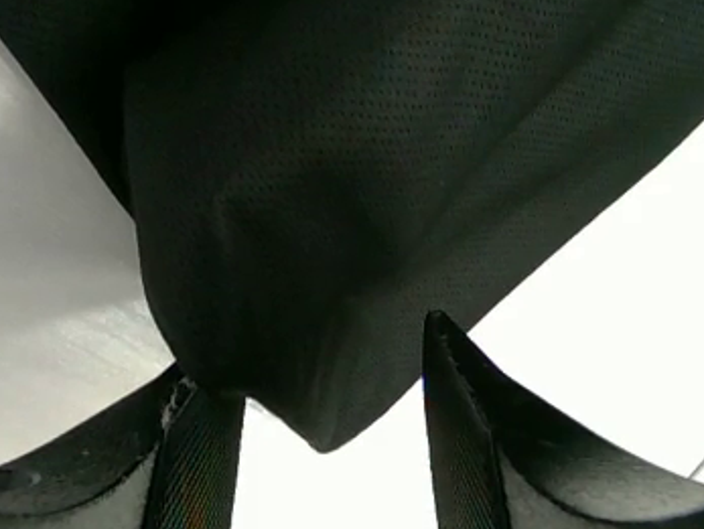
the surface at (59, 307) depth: 14.6 centimetres
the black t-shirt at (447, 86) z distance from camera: 12.8 centimetres
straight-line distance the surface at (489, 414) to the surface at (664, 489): 2.7 centimetres
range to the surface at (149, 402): 9.9 centimetres
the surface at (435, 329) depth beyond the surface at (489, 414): 3.9 centimetres
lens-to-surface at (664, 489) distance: 7.1 centimetres
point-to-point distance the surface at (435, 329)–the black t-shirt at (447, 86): 4.0 centimetres
